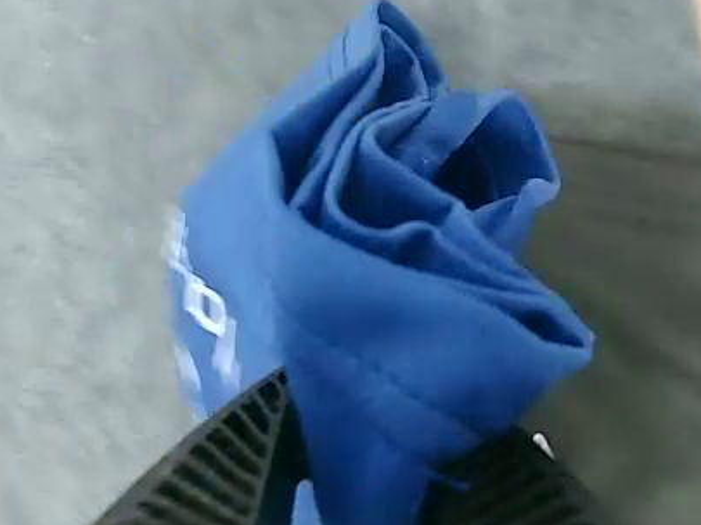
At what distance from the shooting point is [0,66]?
1.025 ft

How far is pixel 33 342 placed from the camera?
0.315 meters

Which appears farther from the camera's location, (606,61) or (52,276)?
(52,276)

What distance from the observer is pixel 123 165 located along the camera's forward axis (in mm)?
293

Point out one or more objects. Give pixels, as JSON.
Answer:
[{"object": "crumpled blue shirt", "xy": [393, 234]}]

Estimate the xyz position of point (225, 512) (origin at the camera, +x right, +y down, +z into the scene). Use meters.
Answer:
(-0.015, 0.029, 0.095)

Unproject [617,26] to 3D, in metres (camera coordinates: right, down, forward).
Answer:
(0.077, -0.068, 0.224)

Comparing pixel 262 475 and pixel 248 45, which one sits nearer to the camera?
pixel 262 475

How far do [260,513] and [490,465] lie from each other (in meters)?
0.030

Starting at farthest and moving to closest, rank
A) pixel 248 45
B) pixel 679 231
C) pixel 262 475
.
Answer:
pixel 248 45
pixel 679 231
pixel 262 475

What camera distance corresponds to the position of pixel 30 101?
30.8 centimetres

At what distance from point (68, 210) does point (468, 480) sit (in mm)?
240

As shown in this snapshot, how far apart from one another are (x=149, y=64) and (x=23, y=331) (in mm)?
116

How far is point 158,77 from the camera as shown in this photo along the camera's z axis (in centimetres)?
28.6

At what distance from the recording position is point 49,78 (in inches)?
11.98

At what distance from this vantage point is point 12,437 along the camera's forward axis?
0.321 meters

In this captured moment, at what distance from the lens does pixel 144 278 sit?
29.3 centimetres

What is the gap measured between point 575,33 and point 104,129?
17.1cm
